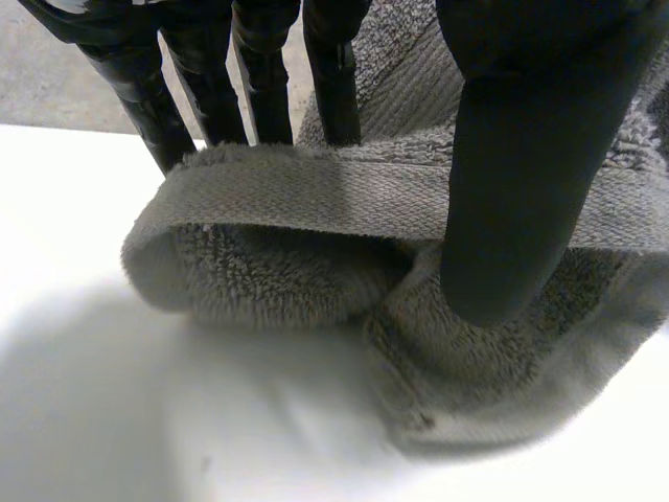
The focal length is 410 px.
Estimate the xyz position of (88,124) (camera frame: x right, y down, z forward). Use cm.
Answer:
(-34.4, -18.0, 56.6)

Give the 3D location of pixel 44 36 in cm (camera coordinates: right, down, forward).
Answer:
(-36.5, -27.4, 51.0)

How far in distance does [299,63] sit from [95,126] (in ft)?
1.06

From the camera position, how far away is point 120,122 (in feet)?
1.92

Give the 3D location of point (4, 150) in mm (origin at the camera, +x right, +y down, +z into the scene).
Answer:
(-303, -96, 372)

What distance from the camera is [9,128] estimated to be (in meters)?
0.48

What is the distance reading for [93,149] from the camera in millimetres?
437

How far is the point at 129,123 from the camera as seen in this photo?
588mm

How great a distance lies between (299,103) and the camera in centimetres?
69.2

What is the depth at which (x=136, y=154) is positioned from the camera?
0.44m

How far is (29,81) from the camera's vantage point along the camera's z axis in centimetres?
51.9

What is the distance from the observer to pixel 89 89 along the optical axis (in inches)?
21.72

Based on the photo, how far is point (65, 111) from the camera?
54.9 centimetres
